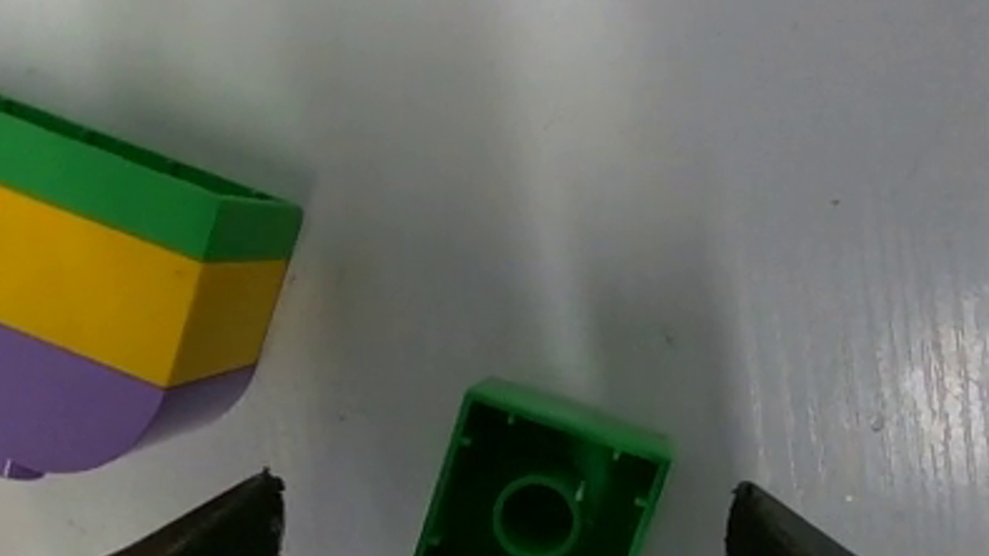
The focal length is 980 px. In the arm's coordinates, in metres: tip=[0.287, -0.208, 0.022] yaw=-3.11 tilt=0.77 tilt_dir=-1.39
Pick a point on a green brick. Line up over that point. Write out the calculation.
Green brick: at (552, 482)
Where the gripper would land: (513, 487)
Offset right in the picture ≈ 0.007 m
Offset up in the picture ≈ 0.001 m
Picture right, in the arm's axes = (cos(yaw), sin(yaw)) = (cos(-3.11), sin(-3.11)) = (-1.000, -0.032)
Picture up, in the arm's axes = (-sin(yaw), cos(yaw)) = (0.032, -1.000)
Move = offset right × picture right + offset up × picture up = 0.007 × (-1.000, -0.032) + 0.001 × (0.032, -1.000) = (-0.007, -0.001) m
Goal = tip + move = (0.287, -0.208) + (-0.007, -0.001) = (0.280, -0.209) m
Length of the move = √((-0.007)² + (-0.001)²) = 0.007 m
Already lined up (within 0.02 m)? 0.007 < 0.02, so yes
